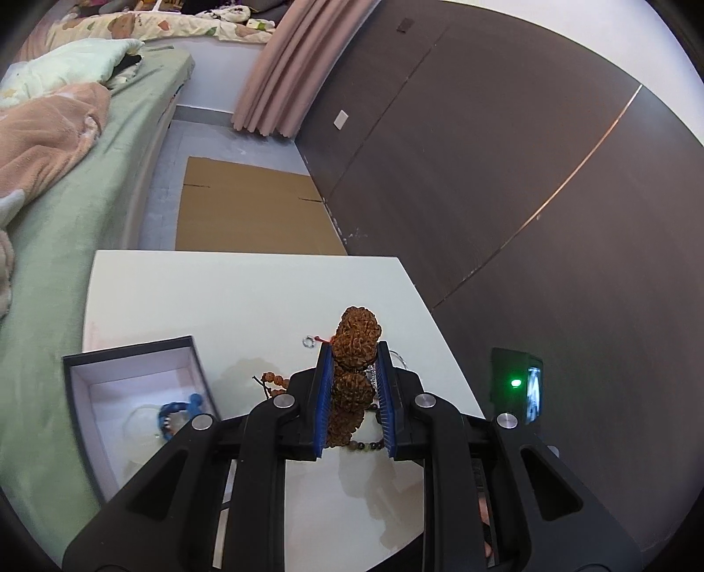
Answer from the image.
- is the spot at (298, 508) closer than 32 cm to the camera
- Yep
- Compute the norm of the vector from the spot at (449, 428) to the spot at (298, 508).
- 19.1 cm
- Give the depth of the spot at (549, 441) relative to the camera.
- 48.0 cm
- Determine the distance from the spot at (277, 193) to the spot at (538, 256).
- 106.7 cm
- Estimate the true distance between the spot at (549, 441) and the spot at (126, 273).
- 90.8 cm
